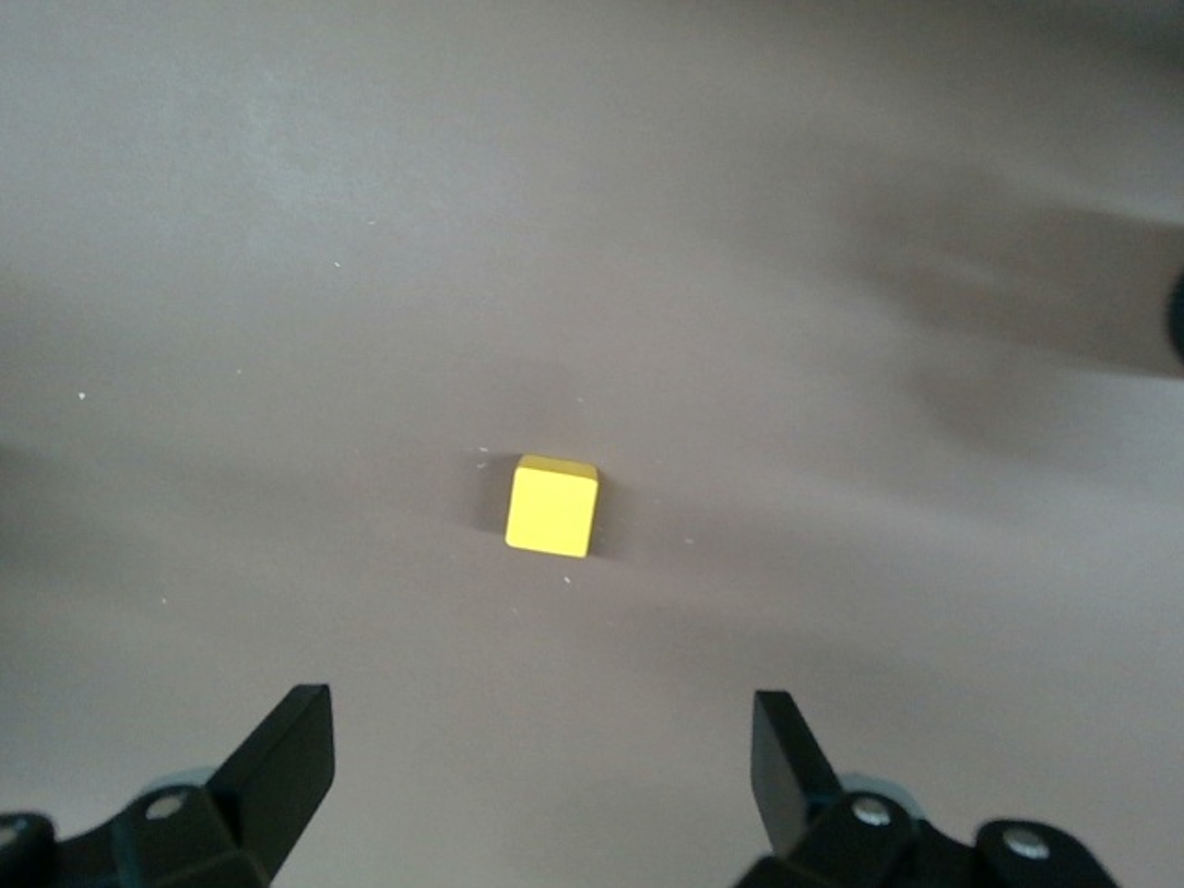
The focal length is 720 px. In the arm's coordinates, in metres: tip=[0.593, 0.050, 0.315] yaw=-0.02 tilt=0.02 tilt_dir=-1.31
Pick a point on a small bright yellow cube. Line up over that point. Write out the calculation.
Small bright yellow cube: pixel (552, 498)
Going straight down, the gripper lands at: (572, 488)
Error right in the picture ≈ -0.012 m
Error up in the picture ≈ -0.006 m
Picture right, in the arm's axes = (cos(yaw), sin(yaw)) = (cos(-0.02), sin(-0.02)) = (1.000, -0.020)
Picture up, in the arm's axes = (-sin(yaw), cos(yaw)) = (0.020, 1.000)
Move = error right * picture right + error up * picture up = -0.012 * (1.000, -0.020) + (-0.006) * (0.020, 1.000) = (-0.012, -0.006) m
Target = tip + move = (0.593, 0.050) + (-0.012, -0.006) = (0.581, 0.044) m
Length of the move = sqrt((-0.012)^2 + (-0.006)^2) = 0.013 m
Lined up before the move (within 0.02 m)? 0.013 < 0.02, so yes
